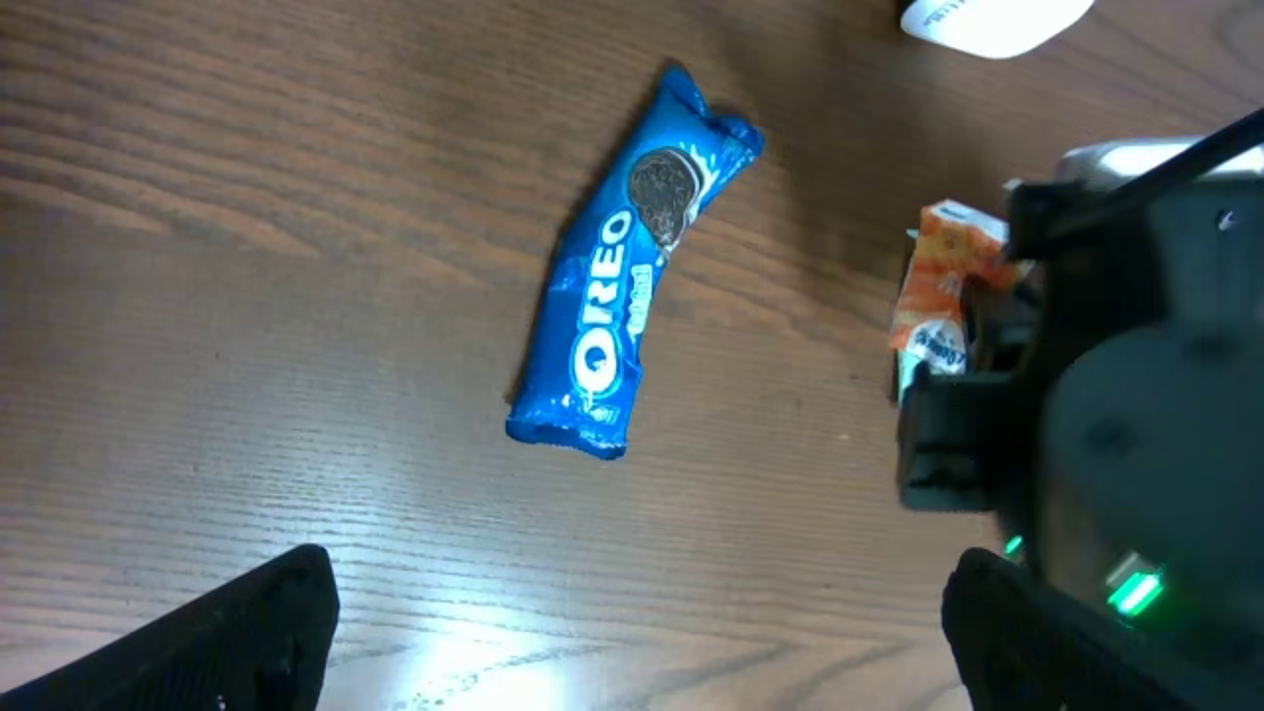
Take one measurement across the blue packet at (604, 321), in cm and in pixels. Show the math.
True span ≈ 18.5 cm
Endpoints: (549, 443), (704, 101)
Apparent span = √((704 - 549)² + (443 - 101)²) = 375 px
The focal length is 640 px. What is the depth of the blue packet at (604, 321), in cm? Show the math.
Distance = focal length × true span / apparent span = 640 × 18.5 / 375 = 31.6 cm
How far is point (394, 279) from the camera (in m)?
0.301
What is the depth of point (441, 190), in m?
0.303
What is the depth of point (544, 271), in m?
0.320
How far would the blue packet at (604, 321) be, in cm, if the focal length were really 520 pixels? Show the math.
Distance = focal length × true span / apparent span = 520 × 18.5 / 375 = 25.7 cm
